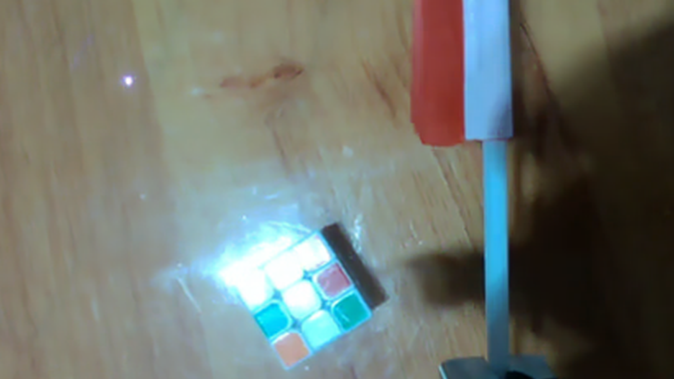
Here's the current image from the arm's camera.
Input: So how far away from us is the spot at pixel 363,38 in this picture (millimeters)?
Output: 451 millimeters
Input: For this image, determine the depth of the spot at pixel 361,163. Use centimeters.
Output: 44.8 centimeters
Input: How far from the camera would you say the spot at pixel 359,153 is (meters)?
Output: 0.448 meters
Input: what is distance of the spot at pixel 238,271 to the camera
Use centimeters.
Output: 44.9 centimeters
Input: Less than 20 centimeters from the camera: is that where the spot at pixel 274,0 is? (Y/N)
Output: N
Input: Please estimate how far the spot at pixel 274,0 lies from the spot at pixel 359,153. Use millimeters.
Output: 106 millimeters
